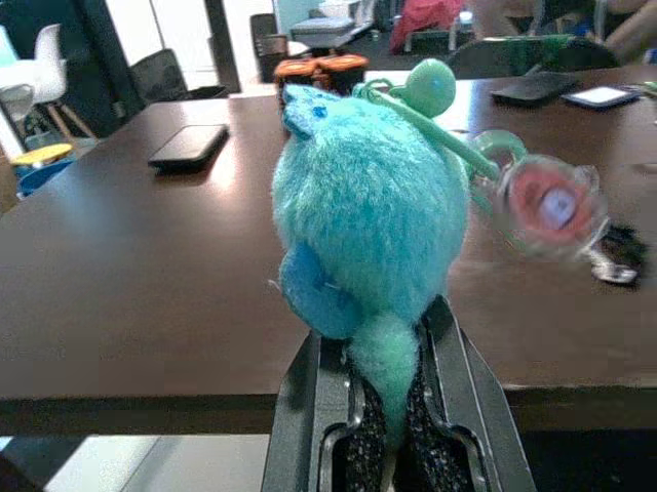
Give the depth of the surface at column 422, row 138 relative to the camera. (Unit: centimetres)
8.6
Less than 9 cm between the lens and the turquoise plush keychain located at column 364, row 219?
Yes.
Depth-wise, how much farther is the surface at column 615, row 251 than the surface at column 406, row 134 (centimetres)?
24.9
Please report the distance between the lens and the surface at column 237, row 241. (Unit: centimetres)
40.0
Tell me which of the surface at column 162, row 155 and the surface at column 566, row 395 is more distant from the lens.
surface at column 162, row 155
